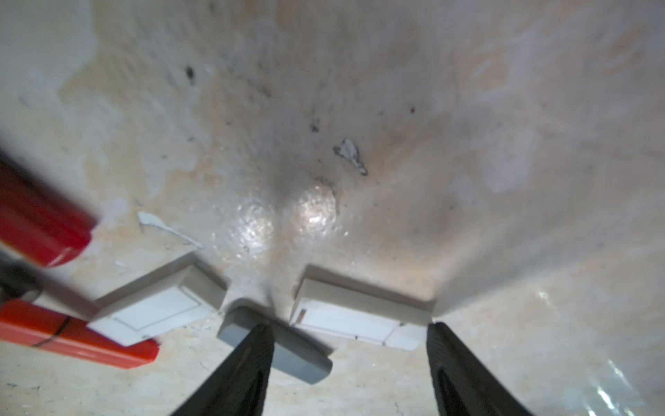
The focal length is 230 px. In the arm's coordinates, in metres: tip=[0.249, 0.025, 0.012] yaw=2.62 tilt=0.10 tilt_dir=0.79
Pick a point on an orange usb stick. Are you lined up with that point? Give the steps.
Orange usb stick: pixel (71, 332)
Spot straight below the gripper: (340, 334)
Offset right in the picture: about -0.106 m
Offset up in the picture: about 0.004 m
Picture right, in the arm's axes = (cos(yaw), sin(yaw)) = (cos(2.62), sin(2.62)) = (-0.867, 0.498)
Picture up, in the arm's axes = (-sin(yaw), cos(yaw)) = (-0.498, -0.867)
Move = offset right * picture right + offset up * picture up = -0.106 * (-0.867, 0.498) + 0.004 * (-0.498, -0.867) = (0.090, -0.056) m
Target = tip + move = (0.249, 0.025) + (0.090, -0.056) = (0.339, -0.031) m
Distance to move = sqrt(0.090^2 + (-0.056)^2) = 0.106 m
Lined up (within 0.02 m)? 0.106 >= 0.02, so no
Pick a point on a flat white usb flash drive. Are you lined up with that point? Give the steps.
Flat white usb flash drive: pixel (356, 318)
Spot straight below the gripper: (340, 334)
Offset right in the picture: about 0.007 m
Offset up in the picture: about 0.011 m
Picture right, in the arm's axes = (cos(yaw), sin(yaw)) = (cos(2.62), sin(2.62)) = (-0.867, 0.498)
Picture up, in the arm's axes = (-sin(yaw), cos(yaw)) = (-0.498, -0.867)
Move = offset right * picture right + offset up * picture up = 0.007 * (-0.867, 0.498) + 0.011 * (-0.498, -0.867) = (-0.012, -0.006) m
Target = tip + move = (0.249, 0.025) + (-0.012, -0.006) = (0.237, 0.019) m
Distance to move = sqrt((-0.012)^2 + (-0.006)^2) = 0.013 m
Lined up (within 0.02 m)? 0.013 < 0.02, so yes
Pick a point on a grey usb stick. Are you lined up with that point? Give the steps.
Grey usb stick: pixel (305, 360)
Spot straight below the gripper: (340, 334)
Offset right in the picture: about -0.016 m
Offset up in the picture: about -0.021 m
Picture right, in the arm's axes = (cos(yaw), sin(yaw)) = (cos(2.62), sin(2.62)) = (-0.867, 0.498)
Picture up, in the arm's axes = (-sin(yaw), cos(yaw)) = (-0.498, -0.867)
Move = offset right * picture right + offset up * picture up = -0.016 * (-0.867, 0.498) + (-0.021) * (-0.498, -0.867) = (0.024, 0.010) m
Target = tip + move = (0.249, 0.025) + (0.024, 0.010) = (0.273, 0.035) m
Distance to move = sqrt(0.024^2 + 0.010^2) = 0.026 m
Lined up (within 0.02 m)? 0.026 >= 0.02, so no
